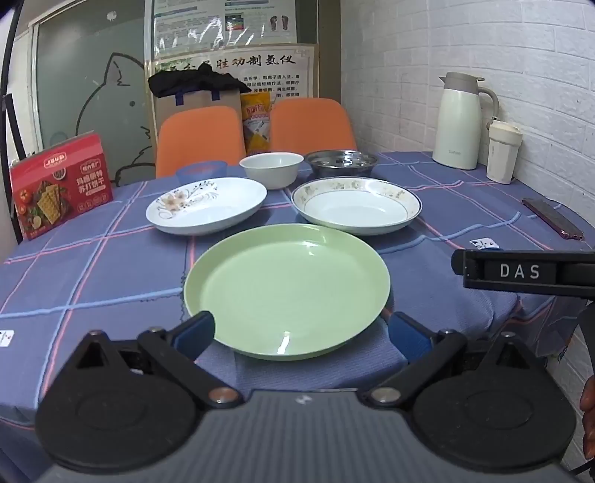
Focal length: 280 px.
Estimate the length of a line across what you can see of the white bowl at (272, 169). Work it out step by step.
Actual size ≈ 9.2 cm
Edges: (245, 172), (298, 170)
Size in the image = √((298 − 245)² + (172 − 170)²) = 53 px
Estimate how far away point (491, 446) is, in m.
0.04
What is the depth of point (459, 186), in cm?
50.5
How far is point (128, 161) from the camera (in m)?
1.34
